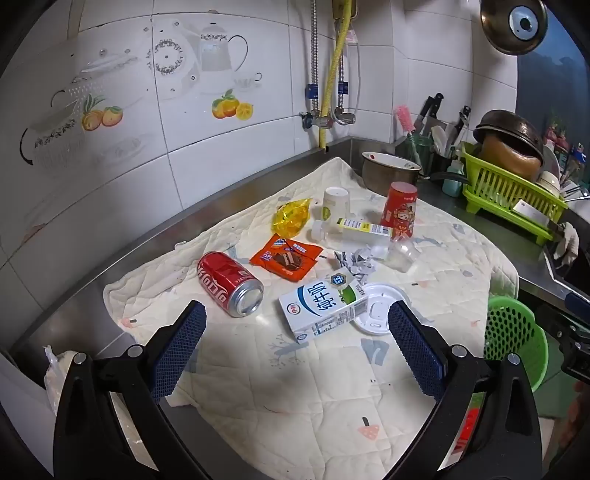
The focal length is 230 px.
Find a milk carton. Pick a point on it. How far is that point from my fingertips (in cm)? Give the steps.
Where the fingertips would meet: pixel (296, 298), depth ≈ 13.1 cm
Milk carton: pixel (320, 305), depth ≈ 28.4 cm
Forward = object depth - fingertip depth = 28.4 - 13.1 = 15.3 cm
Right of the fingertips ≈ 3.1 cm
Down from the fingertips ≈ 5.2 cm
Straight-line distance = sqrt(forward^2 + right^2 + down^2) = sqrt(15.3^2 + 3.1^2 + 5.2^2) = 16.5 cm
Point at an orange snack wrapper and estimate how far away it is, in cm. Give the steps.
Position in the image: (290, 259)
Edge pixels: (264, 246), (312, 267)
Size in pixels = sqrt((312 - 264)^2 + (267 - 246)^2) = 52 px
True size ≈ 9.8 cm
Distance from the camera = focal length * true size / size in pixels = 230 * 9.8 / 52 = 43.3 cm
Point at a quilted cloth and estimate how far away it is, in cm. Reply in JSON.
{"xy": [335, 405], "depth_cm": 21.6}
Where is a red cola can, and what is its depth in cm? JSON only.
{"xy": [236, 290], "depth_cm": 29.1}
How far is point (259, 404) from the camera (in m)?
0.219
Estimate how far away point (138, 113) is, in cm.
23.5
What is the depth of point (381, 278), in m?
0.379
